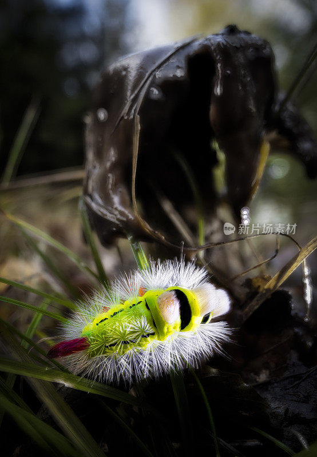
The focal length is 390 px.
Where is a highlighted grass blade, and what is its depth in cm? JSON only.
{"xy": [138, 253], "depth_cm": 8.1}
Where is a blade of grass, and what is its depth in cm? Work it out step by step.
Pixel: (195, 196)
Endpoints: (181, 155), (202, 253)
Size in pixels = √((202 - 181)² + (253 - 155)²) = 100 px
Real size ≈ 2.6 cm
Depth = focal length · real size / size in pixels = 390 · 2.6 / 100 = 10.1 cm
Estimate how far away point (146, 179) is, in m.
0.106
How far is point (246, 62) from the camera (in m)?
0.089
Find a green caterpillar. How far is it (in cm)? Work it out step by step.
Pixel: (146, 324)
Endpoints: (50, 356), (228, 298)
Size in pixels = √((228 - 50)² + (356 - 298)²) = 187 px
Real size ≈ 3.4 cm
Depth = focal length · real size / size in pixels = 390 · 3.4 / 187 = 7.1 cm
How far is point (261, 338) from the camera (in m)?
0.081
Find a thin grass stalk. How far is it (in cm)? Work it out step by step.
Pixel: (92, 244)
Endpoints: (80, 199), (106, 287)
Size in pixels = √((106 - 80)² + (287 - 199)²) = 92 px
Real size ≈ 2.2 cm
Depth = focal length · real size / size in pixels = 390 · 2.2 / 92 = 9.3 cm
